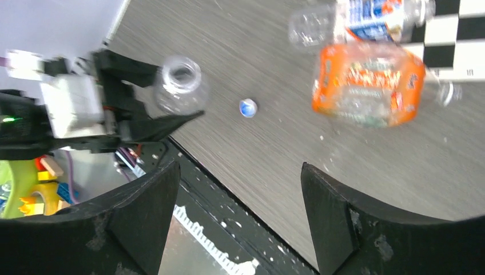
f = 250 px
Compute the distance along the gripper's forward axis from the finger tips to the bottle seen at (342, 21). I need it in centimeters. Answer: 27.6
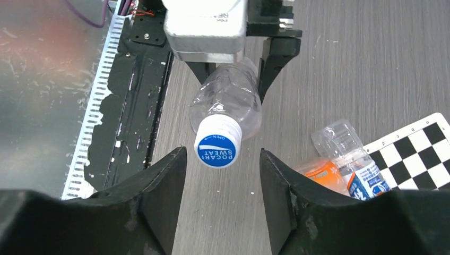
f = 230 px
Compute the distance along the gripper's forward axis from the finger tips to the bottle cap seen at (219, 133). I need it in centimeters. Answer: 0.7
